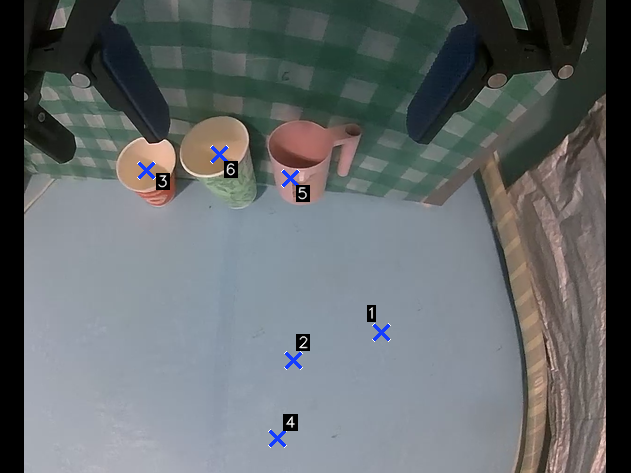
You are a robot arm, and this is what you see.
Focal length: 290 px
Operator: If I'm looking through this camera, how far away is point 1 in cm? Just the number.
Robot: 41.0
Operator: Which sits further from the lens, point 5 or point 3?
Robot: point 3
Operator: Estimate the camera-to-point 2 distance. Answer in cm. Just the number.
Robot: 37.6
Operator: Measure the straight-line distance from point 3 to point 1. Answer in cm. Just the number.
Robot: 43.5
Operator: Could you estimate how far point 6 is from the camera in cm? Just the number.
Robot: 35.6
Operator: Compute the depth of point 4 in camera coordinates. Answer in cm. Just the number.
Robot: 32.8
